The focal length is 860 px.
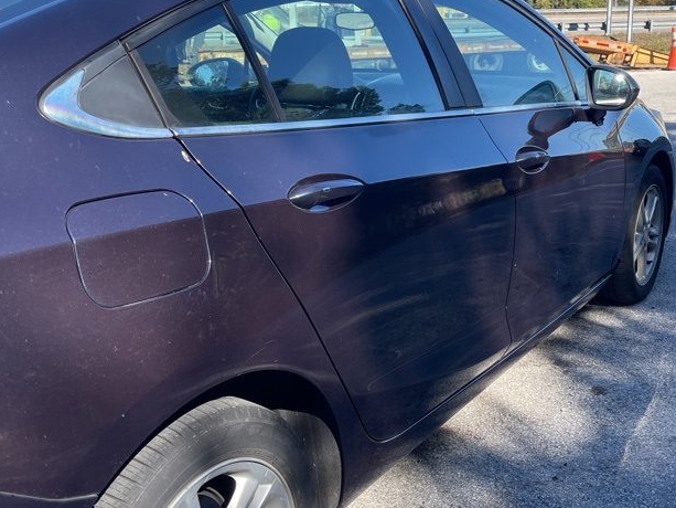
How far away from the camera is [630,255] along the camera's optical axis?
424 centimetres

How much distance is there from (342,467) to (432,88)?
1.22m

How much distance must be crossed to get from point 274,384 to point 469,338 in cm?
95

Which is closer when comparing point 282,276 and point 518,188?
point 282,276

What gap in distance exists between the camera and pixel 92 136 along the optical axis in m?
1.74

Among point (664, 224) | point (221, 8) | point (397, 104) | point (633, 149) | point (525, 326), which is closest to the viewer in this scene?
point (221, 8)

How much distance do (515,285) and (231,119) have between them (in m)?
1.38

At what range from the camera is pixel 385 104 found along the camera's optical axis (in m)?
2.59

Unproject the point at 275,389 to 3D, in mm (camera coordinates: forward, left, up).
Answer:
(2076, 149, -322)

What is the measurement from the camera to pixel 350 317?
87.1 inches

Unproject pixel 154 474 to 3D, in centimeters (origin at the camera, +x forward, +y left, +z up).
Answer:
(171, 36, -43)

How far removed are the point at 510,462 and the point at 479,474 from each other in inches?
5.8

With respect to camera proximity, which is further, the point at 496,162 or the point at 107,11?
the point at 496,162

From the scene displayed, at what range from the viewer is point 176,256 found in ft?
5.80

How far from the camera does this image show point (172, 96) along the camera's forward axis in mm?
1947

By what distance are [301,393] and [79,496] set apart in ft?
2.20

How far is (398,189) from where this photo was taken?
2.36 metres

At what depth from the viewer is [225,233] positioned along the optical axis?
6.12 ft

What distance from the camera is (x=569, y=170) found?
11.0ft

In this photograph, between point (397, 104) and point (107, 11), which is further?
point (397, 104)

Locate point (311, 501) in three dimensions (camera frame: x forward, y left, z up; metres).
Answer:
(2.18, 0.07, -0.62)

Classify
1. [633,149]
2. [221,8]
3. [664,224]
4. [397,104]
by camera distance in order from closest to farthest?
[221,8]
[397,104]
[633,149]
[664,224]

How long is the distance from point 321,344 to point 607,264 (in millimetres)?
2281
